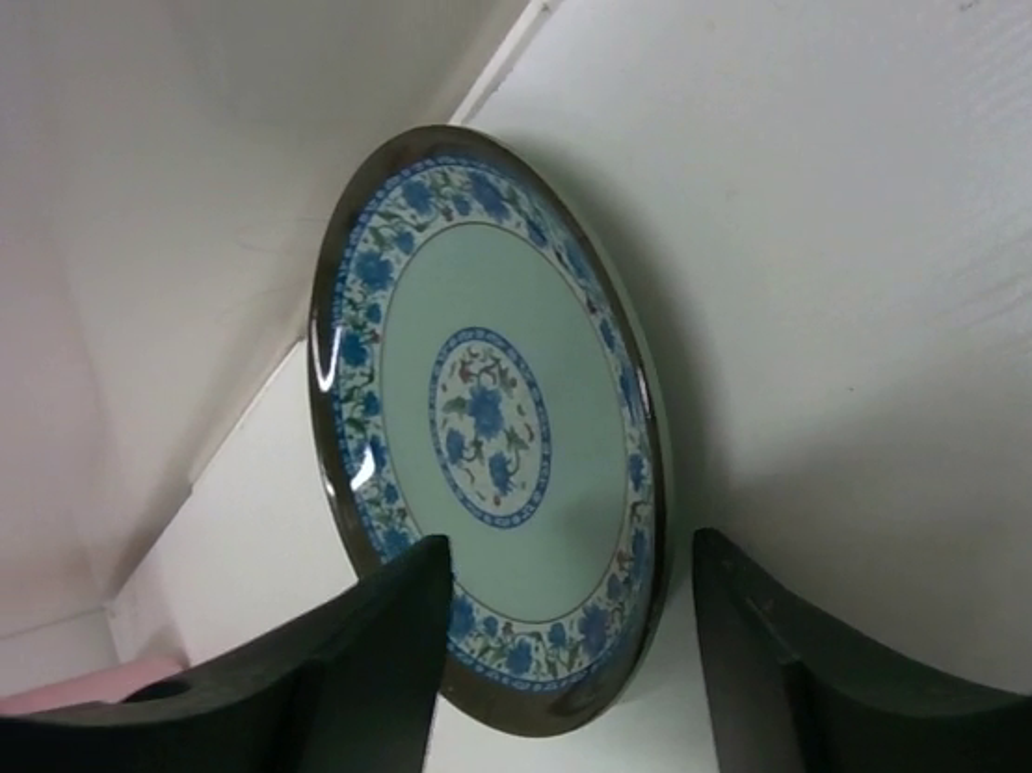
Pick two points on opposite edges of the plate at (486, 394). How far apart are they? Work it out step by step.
Real size ≈ 14.5 cm
Edge pixels: (428, 128), (549, 733)
Size in pixels = √((549 − 428)² + (733 − 128)²) = 617 px
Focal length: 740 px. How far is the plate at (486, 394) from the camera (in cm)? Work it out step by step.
Distance = focal length × real size ÷ size in pixels = 740 × 14.5 ÷ 617 = 17.4 cm
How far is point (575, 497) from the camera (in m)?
0.17
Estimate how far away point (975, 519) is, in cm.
11.2
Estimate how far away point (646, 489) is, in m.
0.15
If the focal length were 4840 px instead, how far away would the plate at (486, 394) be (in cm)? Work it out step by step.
Distance = focal length × real size ÷ size in pixels = 4840 × 14.5 ÷ 617 = 113.7 cm
